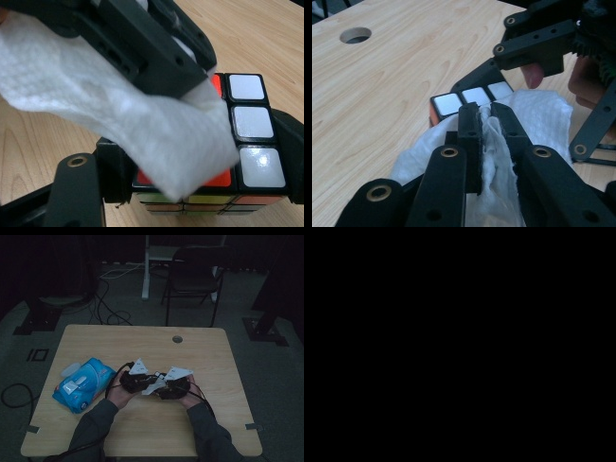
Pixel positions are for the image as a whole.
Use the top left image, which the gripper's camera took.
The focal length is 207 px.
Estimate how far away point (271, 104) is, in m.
0.220
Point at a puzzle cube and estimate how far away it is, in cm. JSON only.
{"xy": [247, 119], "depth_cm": 8.5}
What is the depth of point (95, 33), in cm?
6.1
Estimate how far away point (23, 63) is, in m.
0.068
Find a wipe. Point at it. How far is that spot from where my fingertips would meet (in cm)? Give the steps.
Where the fingertips would meet: pixel (198, 125), depth ≈ 11.2 cm
Wipe: pixel (124, 128), depth ≈ 6.8 cm
Ahead = object depth - fingertip depth = 6.8 - 11.2 = -4.4 cm
Right of the fingertips ≈ -2.8 cm
Down from the fingertips ≈ -0.2 cm
Distance = √(ahead² + right² + down²) = √((-4.4)² + (-2.8)² + (-0.2)²) = 5.2 cm
